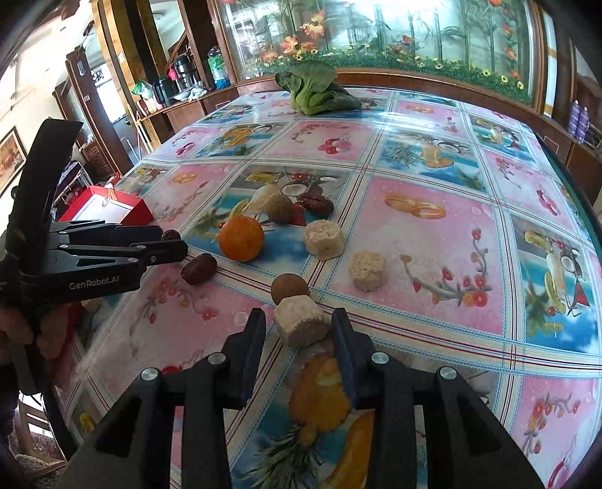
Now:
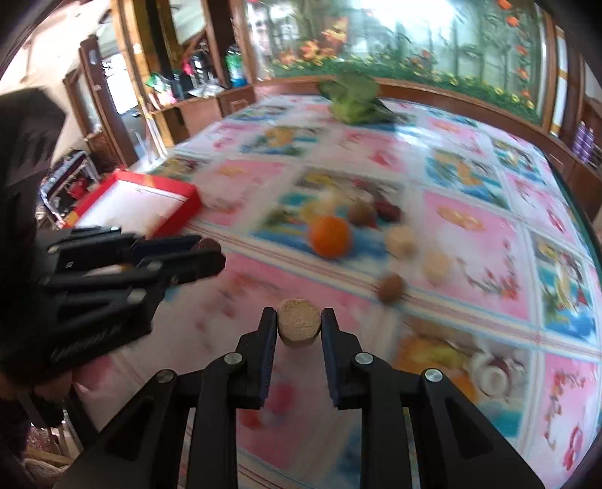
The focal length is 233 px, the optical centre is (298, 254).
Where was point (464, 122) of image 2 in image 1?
[441, 102]
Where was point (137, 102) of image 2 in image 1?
[126, 111]
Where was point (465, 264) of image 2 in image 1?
[413, 262]
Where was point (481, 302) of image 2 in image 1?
[429, 311]
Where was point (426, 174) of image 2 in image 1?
[381, 159]
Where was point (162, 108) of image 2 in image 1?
[149, 115]
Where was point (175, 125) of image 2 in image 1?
[164, 130]
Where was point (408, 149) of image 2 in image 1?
[367, 135]
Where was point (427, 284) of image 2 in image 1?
[354, 290]
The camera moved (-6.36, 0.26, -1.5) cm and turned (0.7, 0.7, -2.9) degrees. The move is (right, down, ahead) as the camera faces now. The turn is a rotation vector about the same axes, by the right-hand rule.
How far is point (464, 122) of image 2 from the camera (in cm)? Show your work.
In image 1: (441, 102)
Lens distortion: too large to triangulate
Estimated depth ≈ 33.7 cm
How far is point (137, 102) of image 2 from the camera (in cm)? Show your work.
In image 1: (126, 111)
Lens distortion: too large to triangulate
Estimated depth ≈ 137.3 cm
